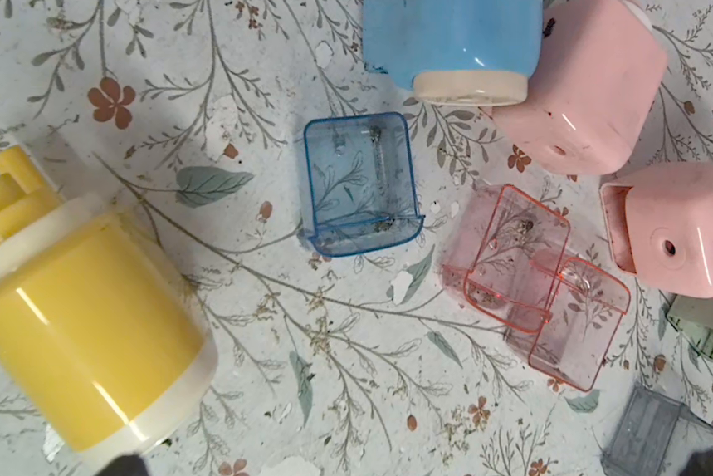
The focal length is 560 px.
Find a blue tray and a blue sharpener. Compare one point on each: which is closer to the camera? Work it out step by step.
Blue tray: at (356, 184), depth ≈ 27.9 cm
Blue sharpener: at (453, 7), depth ≈ 21.2 cm
Compare the depths: 21.2 < 27.9
Answer: blue sharpener
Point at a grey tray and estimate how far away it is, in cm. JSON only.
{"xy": [656, 442], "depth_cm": 36.9}
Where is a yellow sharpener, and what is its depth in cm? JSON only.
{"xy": [85, 313], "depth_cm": 15.8}
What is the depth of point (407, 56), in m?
0.230
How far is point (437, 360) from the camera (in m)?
0.301
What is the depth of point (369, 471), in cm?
28.6
